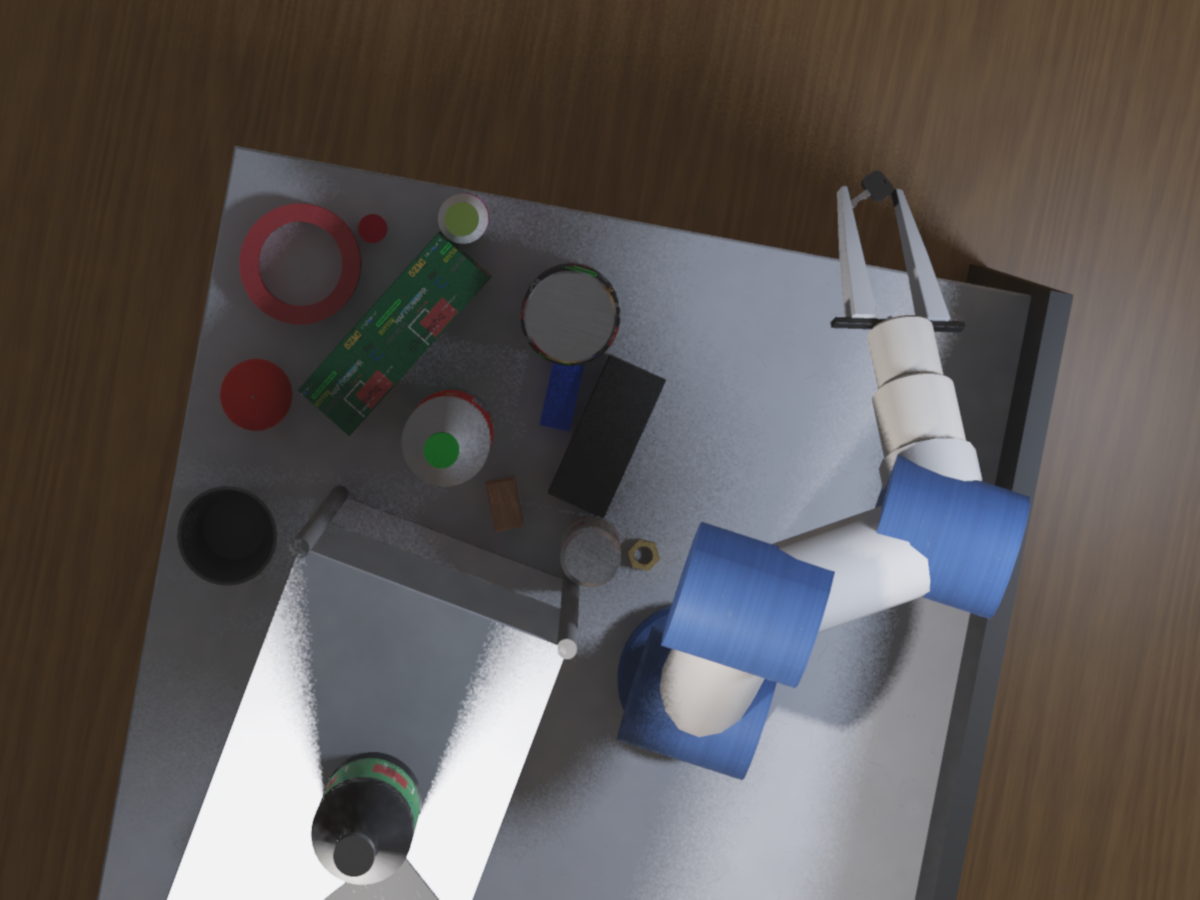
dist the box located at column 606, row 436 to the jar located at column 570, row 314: 0.15 m.
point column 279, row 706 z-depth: 3.80 m.
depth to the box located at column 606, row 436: 4.34 m.
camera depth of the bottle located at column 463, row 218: 4.25 m.
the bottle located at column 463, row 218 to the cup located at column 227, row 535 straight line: 0.38 m.
